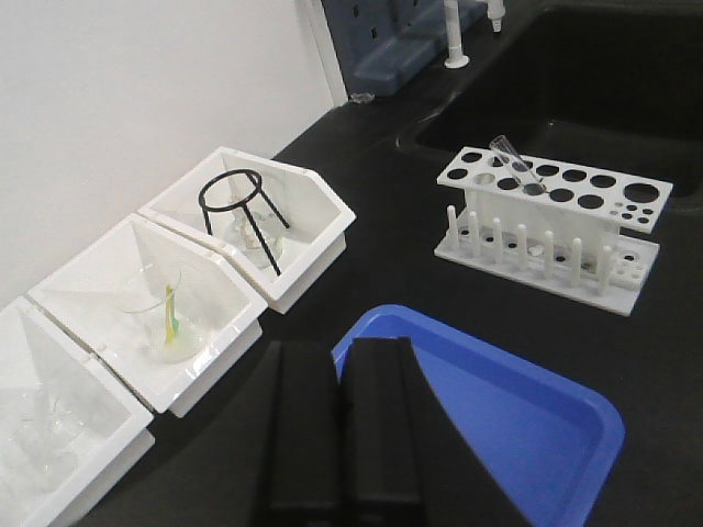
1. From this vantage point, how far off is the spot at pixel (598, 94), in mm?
1104 mm
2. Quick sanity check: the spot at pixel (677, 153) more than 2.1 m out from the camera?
No
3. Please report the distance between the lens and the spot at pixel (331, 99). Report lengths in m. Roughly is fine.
1.00 m
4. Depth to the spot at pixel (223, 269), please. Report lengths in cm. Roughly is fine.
59 cm
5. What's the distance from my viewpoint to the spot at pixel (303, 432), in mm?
88 mm
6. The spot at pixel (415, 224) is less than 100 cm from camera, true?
Yes
